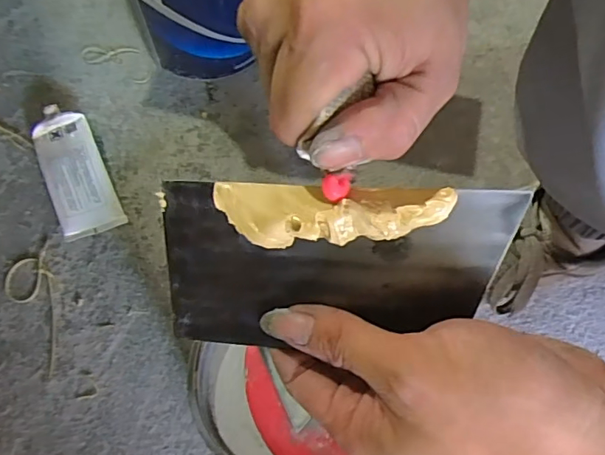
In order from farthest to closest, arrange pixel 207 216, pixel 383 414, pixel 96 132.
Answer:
1. pixel 96 132
2. pixel 207 216
3. pixel 383 414

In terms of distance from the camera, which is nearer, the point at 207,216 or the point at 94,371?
the point at 207,216

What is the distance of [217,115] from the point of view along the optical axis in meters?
0.53

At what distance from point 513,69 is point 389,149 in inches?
17.79

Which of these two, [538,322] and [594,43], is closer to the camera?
[594,43]

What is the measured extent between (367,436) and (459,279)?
0.07 m

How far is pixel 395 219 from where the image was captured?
192 mm

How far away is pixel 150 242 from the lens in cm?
48.8

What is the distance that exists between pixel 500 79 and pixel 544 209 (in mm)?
221

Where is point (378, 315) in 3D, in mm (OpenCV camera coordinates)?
(32, 37, 214)

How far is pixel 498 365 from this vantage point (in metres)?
0.17

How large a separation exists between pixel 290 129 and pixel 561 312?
15.70 inches

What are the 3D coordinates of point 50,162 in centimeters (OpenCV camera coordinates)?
(-24.1, -6.2, 48.9)

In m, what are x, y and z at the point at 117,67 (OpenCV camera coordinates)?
(-0.197, -0.170, 0.545)

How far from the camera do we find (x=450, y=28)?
7.12 inches

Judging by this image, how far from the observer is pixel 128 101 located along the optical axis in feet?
1.75

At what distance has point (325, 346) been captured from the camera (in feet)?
0.67

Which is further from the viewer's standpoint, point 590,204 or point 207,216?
point 590,204

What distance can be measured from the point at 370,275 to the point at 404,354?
4.1 cm

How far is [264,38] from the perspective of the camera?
183mm

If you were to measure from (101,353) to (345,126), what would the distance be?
0.37 m

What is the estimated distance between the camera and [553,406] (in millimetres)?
162

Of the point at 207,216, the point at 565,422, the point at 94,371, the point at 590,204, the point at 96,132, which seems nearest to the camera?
the point at 565,422
